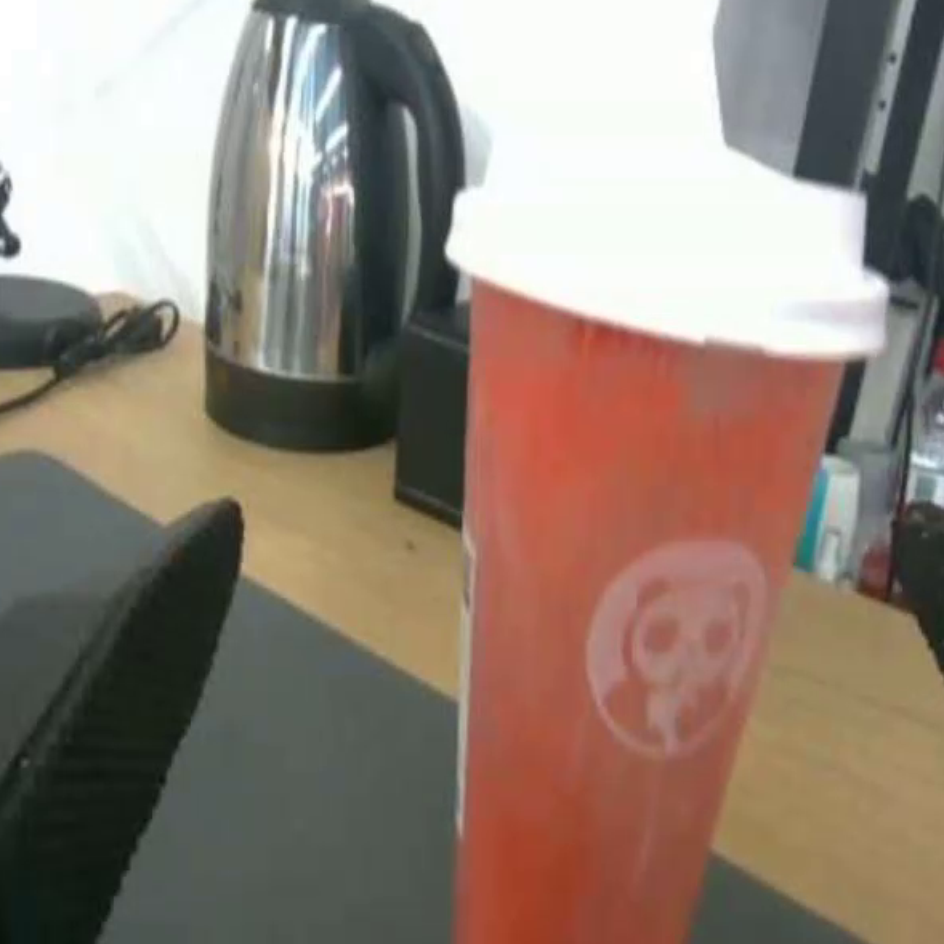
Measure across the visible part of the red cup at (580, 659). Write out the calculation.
True span ~ 6.2 cm
Opposite edges: (467, 655), (760, 667)
Span in pixels = sqrt((760 - 467)**2 + (667 - 655)**2) = 293 px
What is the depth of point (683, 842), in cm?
17.0
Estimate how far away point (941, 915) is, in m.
0.299
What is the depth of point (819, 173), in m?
0.592
